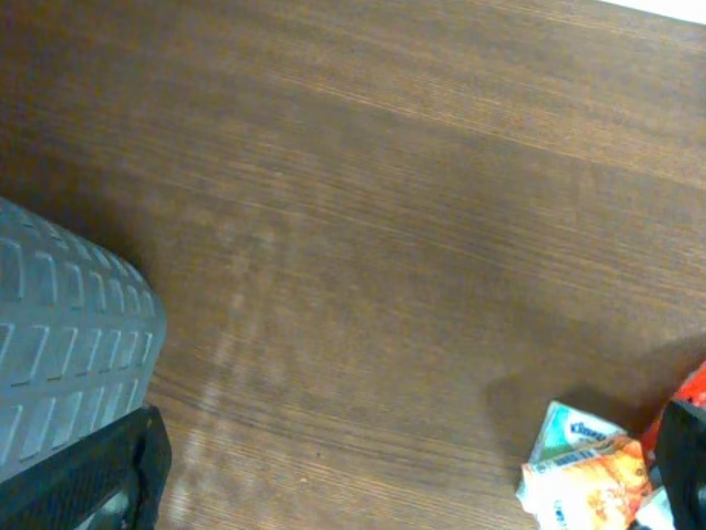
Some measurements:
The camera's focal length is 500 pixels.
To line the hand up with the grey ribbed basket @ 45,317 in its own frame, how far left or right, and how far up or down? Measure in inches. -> Left: 6.6 in, down: 2.0 in.
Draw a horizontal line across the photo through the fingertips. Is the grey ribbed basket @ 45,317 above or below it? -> Above.
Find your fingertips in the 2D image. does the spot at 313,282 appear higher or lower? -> Higher.
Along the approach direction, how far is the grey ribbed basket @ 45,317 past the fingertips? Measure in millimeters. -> 116 mm.
